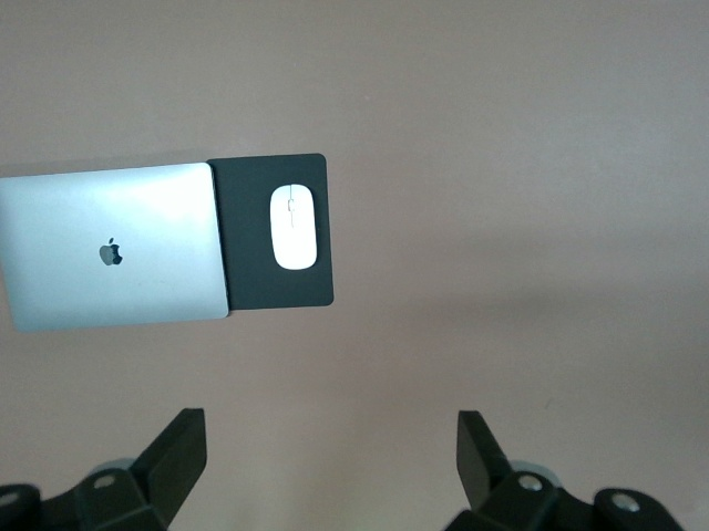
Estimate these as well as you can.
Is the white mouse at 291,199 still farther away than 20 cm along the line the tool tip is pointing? yes
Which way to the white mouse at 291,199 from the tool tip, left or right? left
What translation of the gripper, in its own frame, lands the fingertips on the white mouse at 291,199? left: 7.9 cm, up: 12.0 cm, forward: 42.1 cm
